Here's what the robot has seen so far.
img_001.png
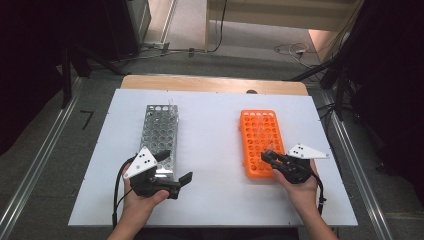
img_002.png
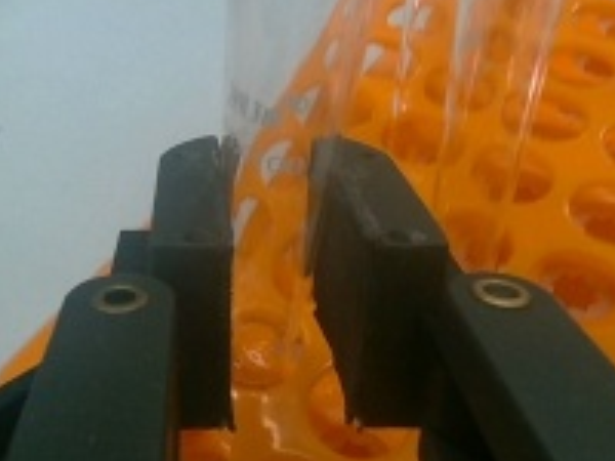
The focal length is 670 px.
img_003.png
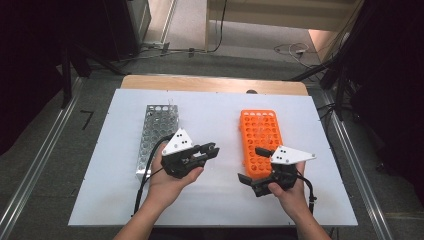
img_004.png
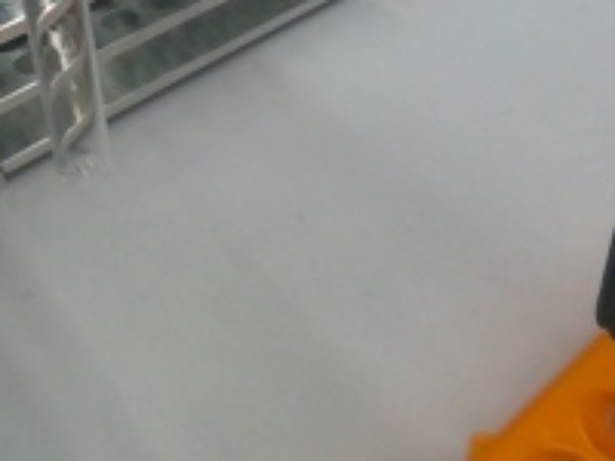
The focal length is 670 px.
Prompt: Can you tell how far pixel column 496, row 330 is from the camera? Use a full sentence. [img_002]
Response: Pixel column 496, row 330 lies at roughly 7.1 cm from the camera.

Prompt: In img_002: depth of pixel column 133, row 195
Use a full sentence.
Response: The distance between the lens and pixel column 133, row 195 is 22.0 cm.

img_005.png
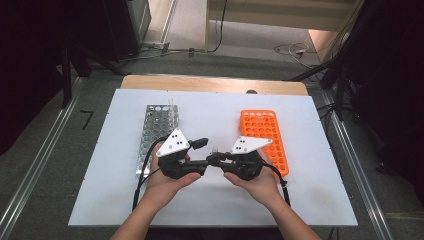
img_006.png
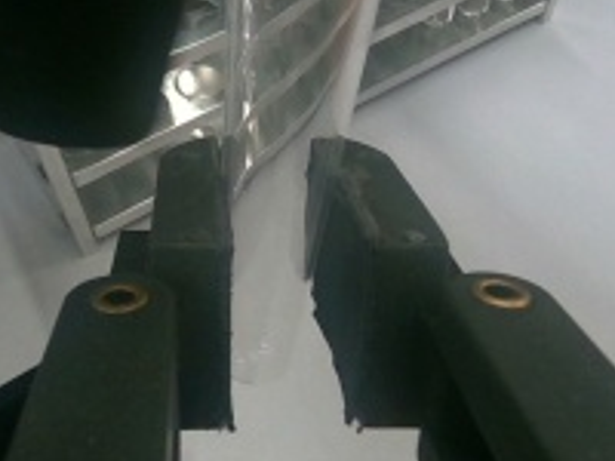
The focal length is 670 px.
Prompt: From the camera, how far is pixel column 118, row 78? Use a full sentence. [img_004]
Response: Pixel column 118, row 78 lies at roughly 30.6 cm from the camera.

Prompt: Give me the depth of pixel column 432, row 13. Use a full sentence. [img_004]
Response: The distance between the lens and pixel column 432, row 13 is 37.5 cm.

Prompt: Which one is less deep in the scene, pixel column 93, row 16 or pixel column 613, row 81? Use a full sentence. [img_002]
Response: Checking pixel column 93, row 16 against pixel column 613, row 81, the one with less depth is pixel column 613, row 81.

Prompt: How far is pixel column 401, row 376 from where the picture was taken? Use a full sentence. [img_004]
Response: The camera is separated from pixel column 401, row 376 by 23.0 cm.

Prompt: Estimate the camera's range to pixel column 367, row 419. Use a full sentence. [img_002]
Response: The range from the camera to pixel column 367, row 419 is 8.5 cm.

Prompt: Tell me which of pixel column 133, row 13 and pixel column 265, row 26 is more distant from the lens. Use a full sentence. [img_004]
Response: As for pixel column 133, row 13 and pixel column 265, row 26, the farther away is pixel column 265, row 26.

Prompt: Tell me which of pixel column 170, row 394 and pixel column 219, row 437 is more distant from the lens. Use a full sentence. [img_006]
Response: Comparing pixel column 170, row 394 with pixel column 219, row 437, the object at greater depth is pixel column 219, row 437.

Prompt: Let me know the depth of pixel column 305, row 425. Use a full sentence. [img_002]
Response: As far as I can tell, pixel column 305, row 425 is 11.9 cm from the camera.

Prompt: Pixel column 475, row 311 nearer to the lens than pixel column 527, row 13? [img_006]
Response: Yep.

